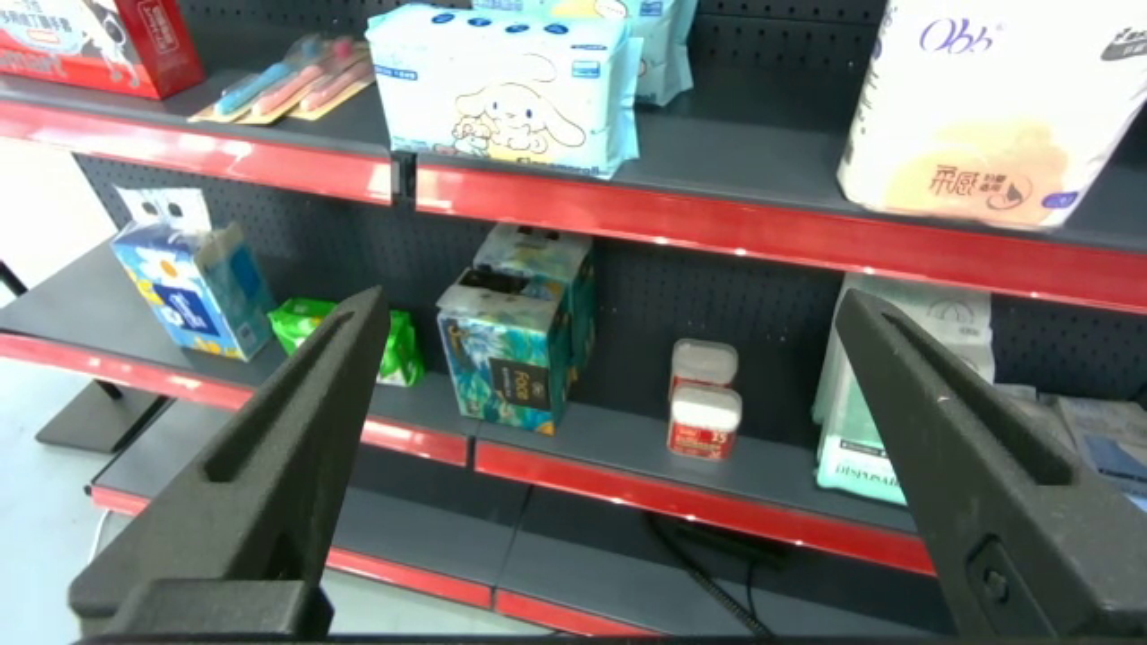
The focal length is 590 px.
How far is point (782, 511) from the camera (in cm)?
69.8
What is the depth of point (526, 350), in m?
0.669
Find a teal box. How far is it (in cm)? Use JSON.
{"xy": [504, 321], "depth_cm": 65.4}
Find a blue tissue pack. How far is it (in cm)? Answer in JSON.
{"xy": [508, 86], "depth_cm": 43.7}
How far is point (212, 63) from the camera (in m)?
0.654
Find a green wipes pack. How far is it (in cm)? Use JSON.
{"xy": [296, 319], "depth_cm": 77.4}
